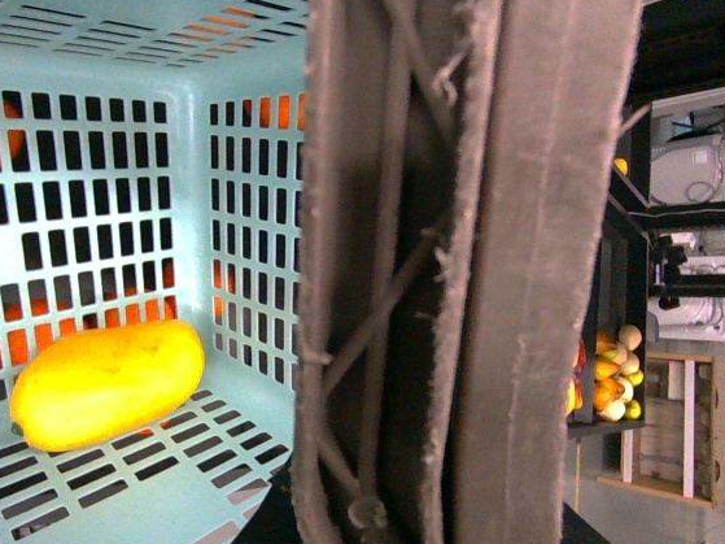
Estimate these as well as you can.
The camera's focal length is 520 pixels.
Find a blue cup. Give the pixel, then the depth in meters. I can't answer that: there isn't a blue cup in the photo.
does the point at [282, 12] sit further than 0.1 m away from the lens
Write 1 for yes and 0 for no. 1
Can you see the orange-yellow mango? Write 1 for yes and 0 for no. 1
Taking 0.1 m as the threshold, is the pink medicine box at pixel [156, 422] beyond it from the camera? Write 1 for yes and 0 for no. This photo doesn't show any pink medicine box.
